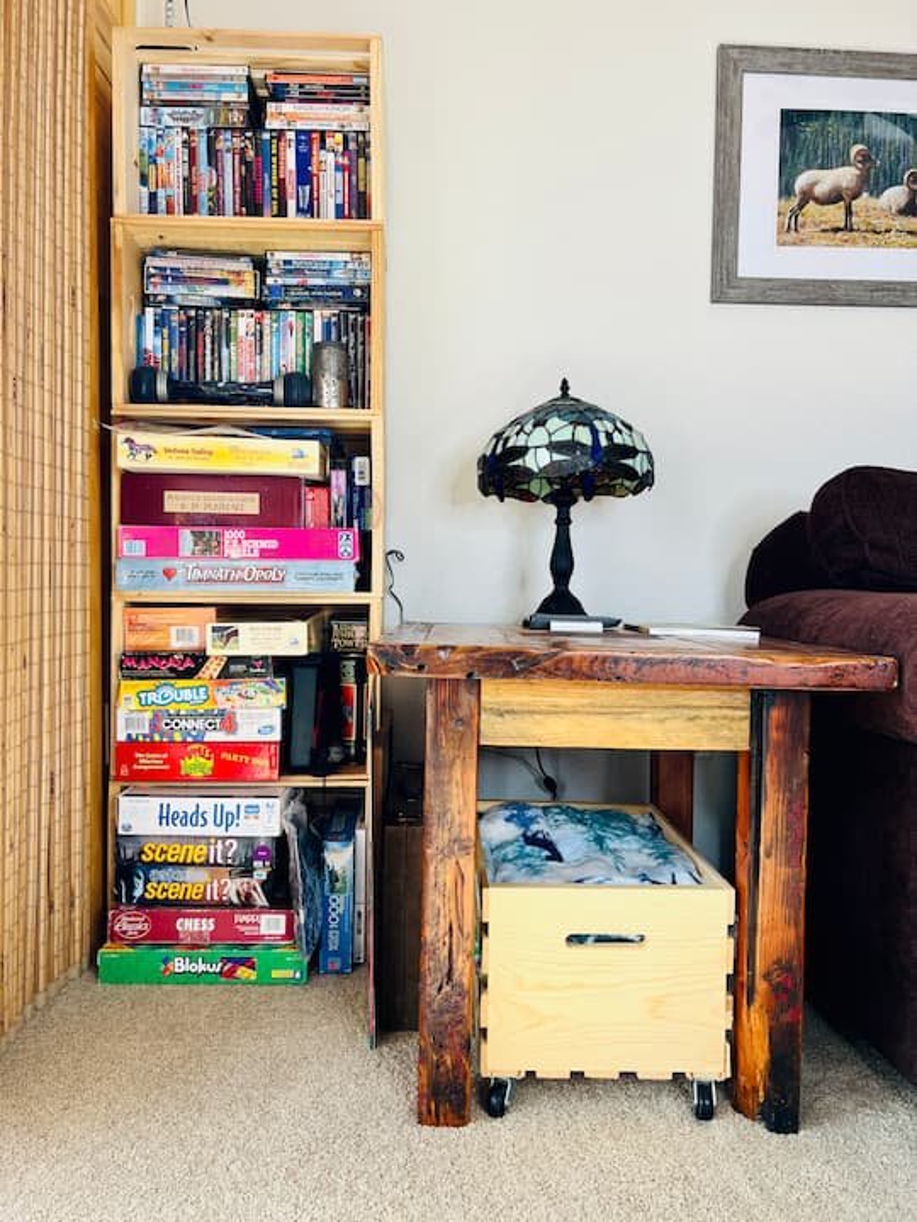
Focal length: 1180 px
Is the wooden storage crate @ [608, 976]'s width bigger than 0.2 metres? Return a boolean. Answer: True
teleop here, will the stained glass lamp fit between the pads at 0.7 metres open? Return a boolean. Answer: True
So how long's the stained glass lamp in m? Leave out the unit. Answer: 0.40
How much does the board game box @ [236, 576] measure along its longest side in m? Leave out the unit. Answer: 0.40
